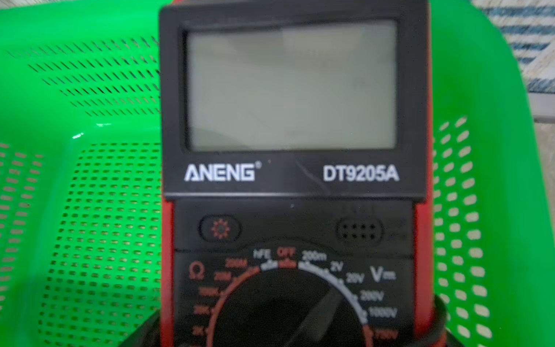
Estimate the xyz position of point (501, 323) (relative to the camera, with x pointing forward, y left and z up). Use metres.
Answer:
(0.089, -0.089, -0.055)

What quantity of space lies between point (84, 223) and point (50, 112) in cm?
9.4

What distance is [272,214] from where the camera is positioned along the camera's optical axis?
0.063m

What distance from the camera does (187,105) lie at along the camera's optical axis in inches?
2.78

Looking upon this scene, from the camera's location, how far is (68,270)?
222 mm

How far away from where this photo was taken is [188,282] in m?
0.064

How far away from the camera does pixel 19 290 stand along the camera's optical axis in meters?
0.211

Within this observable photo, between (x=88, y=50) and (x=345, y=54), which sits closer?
(x=345, y=54)

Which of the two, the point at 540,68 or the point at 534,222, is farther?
the point at 540,68

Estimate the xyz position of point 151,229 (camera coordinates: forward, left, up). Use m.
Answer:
(0.218, 0.108, -0.046)

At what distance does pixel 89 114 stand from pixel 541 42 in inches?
14.96

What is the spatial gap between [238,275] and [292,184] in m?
0.026

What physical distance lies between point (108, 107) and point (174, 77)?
0.680 feet

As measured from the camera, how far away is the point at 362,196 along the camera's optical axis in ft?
0.199

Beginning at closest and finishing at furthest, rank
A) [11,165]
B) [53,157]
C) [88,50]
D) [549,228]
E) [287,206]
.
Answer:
[287,206], [549,228], [88,50], [11,165], [53,157]

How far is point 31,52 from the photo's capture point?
0.612 feet

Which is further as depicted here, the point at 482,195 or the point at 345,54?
the point at 482,195

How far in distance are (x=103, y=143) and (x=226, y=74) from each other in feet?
0.788

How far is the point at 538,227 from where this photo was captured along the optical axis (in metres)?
0.086

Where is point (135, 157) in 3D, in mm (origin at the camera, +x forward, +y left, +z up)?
(241, 133, 13)

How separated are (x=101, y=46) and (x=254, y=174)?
0.577ft

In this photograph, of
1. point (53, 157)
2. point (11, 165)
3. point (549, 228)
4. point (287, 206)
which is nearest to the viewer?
point (287, 206)

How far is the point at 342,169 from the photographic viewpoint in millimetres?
62
